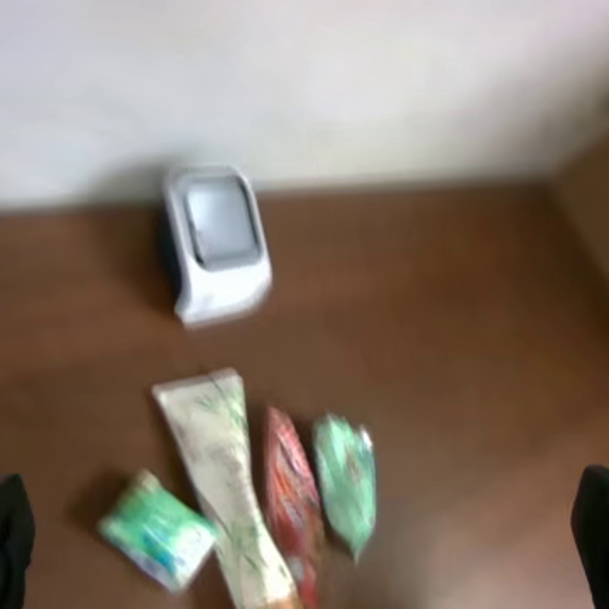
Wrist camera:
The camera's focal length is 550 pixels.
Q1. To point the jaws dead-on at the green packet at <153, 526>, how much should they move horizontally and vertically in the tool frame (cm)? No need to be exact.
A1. 11 left and 25 down

